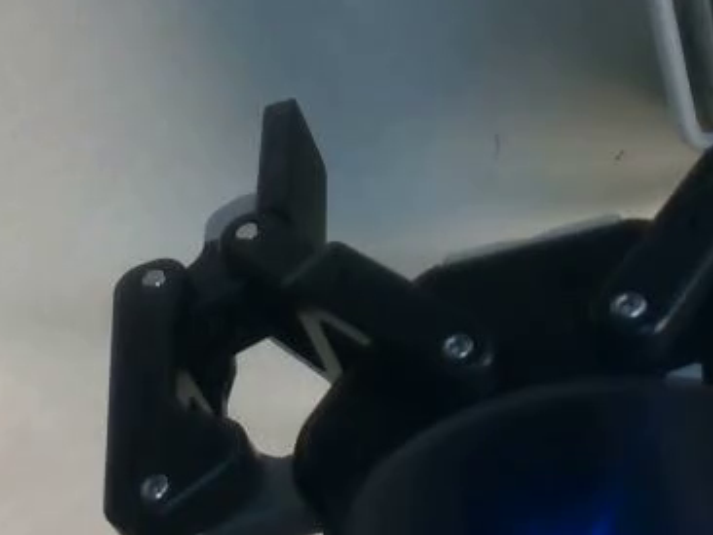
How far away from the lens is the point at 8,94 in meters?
0.471

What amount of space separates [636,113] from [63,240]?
0.980ft

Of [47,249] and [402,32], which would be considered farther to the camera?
[402,32]

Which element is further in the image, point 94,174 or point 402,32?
point 402,32

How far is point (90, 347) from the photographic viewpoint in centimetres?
51.6

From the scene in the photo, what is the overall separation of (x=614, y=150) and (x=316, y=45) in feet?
0.590

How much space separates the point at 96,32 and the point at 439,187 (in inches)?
7.18

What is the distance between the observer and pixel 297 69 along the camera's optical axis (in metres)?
0.522

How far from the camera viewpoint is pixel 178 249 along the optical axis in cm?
52.1

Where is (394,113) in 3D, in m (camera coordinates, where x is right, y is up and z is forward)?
(0.018, 0.072, 0.550)

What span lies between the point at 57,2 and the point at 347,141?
145mm

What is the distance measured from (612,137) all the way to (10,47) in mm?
305

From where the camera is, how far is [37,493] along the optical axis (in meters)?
0.525

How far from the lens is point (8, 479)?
51.7 centimetres

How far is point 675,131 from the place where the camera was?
62.5cm

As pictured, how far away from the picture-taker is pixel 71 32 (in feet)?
1.554

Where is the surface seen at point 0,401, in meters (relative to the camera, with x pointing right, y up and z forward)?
(-0.151, -0.057, 0.505)

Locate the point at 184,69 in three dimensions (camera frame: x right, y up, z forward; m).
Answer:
(-0.073, 0.084, 0.499)

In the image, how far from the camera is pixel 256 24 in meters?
0.507

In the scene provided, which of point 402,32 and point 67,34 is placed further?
point 402,32

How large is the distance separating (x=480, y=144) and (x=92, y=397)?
0.218 meters
